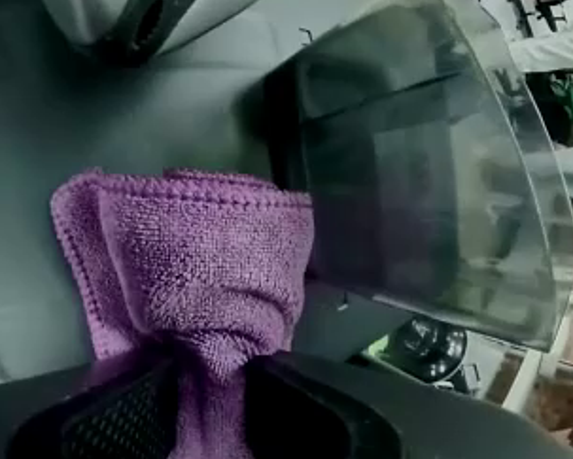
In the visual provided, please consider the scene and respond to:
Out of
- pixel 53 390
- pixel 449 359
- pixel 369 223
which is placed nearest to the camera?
pixel 53 390

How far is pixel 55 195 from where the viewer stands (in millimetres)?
78

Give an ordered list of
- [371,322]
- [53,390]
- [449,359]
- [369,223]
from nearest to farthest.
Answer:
[53,390]
[369,223]
[371,322]
[449,359]

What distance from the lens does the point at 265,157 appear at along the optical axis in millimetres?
131

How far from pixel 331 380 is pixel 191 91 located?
0.385 feet

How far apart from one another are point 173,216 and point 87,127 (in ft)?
0.169

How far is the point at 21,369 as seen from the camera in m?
0.077

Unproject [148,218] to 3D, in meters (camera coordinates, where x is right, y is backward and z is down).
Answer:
(-0.042, -0.081, -0.003)

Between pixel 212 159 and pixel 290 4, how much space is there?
0.106 meters

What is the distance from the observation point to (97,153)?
0.289 ft

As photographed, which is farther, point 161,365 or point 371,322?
point 371,322

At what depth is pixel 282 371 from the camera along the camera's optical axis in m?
0.084

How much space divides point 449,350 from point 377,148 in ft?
3.609

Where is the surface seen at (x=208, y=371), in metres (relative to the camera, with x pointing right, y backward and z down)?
(-0.024, -0.088, 0.048)

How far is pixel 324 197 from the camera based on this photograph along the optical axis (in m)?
0.117

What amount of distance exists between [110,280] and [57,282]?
0.021 meters

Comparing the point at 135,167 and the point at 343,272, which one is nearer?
the point at 135,167

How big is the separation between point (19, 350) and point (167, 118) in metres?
0.112

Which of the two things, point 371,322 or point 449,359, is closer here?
point 371,322

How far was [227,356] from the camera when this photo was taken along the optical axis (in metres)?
0.091

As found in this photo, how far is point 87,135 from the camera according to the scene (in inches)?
3.37

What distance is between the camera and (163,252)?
8.3cm

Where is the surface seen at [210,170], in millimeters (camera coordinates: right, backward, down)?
(-32, -116, -25)
